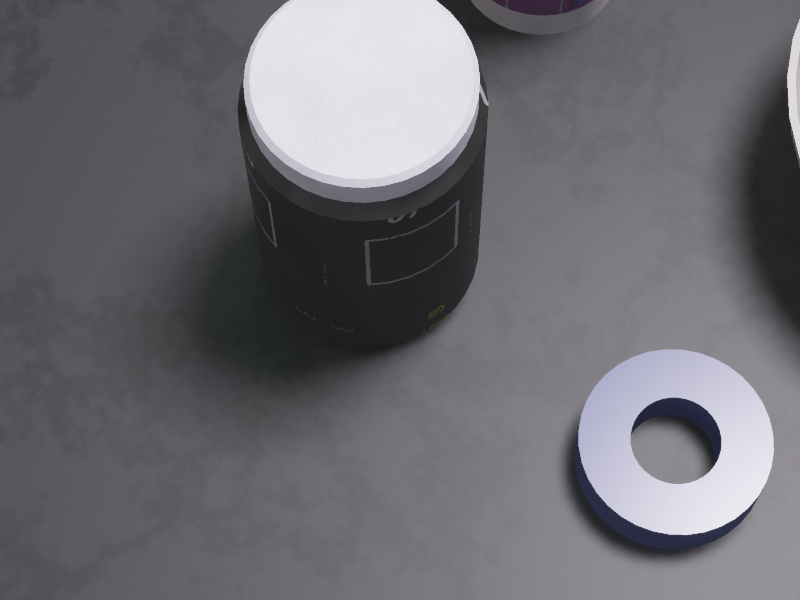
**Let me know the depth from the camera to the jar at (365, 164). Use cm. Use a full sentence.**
Seen from the camera, the jar at (365, 164) lies at a depth of 65.3 cm.

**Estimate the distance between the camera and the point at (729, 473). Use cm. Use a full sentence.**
Seen from the camera, the point at (729, 473) lies at a depth of 73.8 cm.

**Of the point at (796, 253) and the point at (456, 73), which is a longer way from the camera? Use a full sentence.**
As for the point at (796, 253) and the point at (456, 73), the farther away is the point at (796, 253).

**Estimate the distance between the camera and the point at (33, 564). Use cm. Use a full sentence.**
The distance from the camera to the point at (33, 564) is 74.7 cm.

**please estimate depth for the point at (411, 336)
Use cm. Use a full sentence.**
Looking through the camera, the point at (411, 336) is about 77.0 cm away.

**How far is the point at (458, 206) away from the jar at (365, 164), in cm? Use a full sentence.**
The point at (458, 206) and the jar at (365, 164) are 5.0 cm apart.

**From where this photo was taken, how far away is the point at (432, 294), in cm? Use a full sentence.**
From the lens, the point at (432, 294) is about 74.3 cm away.

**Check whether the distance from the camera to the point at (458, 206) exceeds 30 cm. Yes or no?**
Yes

